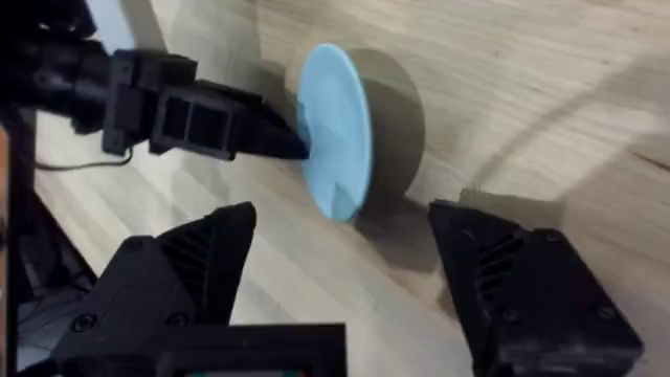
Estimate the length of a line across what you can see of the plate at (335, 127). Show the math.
Real size ≈ 11.1 cm
Edge pixels: (328, 44), (342, 221)
Apparent size = sqrt((342 - 328)^2 + (221 - 44)^2) = 178 px
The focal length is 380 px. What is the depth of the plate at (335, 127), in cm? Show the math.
Distance = focal length * real size / apparent size = 380 * 11.1 / 178 = 23.7 cm
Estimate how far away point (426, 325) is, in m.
0.255
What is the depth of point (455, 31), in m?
0.223
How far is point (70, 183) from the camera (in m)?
0.614
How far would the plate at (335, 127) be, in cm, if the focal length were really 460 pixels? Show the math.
Distance = focal length * real size / apparent size = 460 * 11.1 / 178 = 28.7 cm
